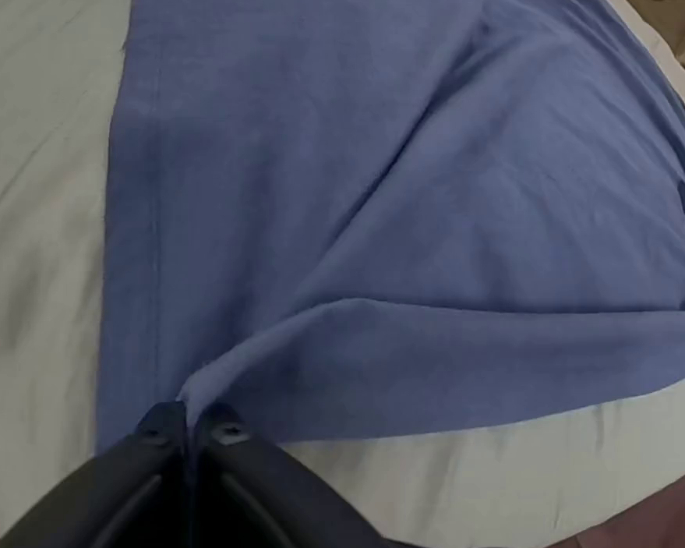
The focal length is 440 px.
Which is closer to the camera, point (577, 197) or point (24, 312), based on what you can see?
point (24, 312)

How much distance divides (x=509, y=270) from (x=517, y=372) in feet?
0.170

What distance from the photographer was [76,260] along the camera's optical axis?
0.443 feet

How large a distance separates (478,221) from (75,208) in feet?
0.611

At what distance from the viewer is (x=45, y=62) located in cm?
16.1

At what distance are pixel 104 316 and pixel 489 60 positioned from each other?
29.3cm

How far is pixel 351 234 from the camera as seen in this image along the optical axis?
7.33 inches

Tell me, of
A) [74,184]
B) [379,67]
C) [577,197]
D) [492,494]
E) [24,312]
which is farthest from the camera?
[577,197]

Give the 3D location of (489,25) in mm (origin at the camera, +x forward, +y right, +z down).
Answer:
(317, 132, -189)

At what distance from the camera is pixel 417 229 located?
0.203 metres

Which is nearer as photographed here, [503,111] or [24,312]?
[24,312]

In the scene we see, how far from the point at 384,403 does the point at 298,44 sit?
0.621 ft

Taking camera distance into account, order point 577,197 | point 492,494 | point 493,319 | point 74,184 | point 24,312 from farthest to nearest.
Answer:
point 577,197 > point 493,319 > point 492,494 > point 74,184 > point 24,312

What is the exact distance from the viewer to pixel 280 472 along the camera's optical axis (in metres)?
0.079

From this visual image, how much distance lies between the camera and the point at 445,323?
0.181m

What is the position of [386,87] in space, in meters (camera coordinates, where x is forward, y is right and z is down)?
(0.235, 0.029, -0.101)

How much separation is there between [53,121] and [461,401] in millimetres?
207

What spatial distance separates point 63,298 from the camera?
128mm

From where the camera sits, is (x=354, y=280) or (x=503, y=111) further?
(x=503, y=111)

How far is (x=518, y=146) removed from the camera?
26.1 cm

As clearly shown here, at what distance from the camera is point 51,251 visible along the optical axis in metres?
0.132

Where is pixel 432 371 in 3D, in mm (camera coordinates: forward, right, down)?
(173, 36, 38)

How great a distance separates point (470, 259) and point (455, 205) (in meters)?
0.028
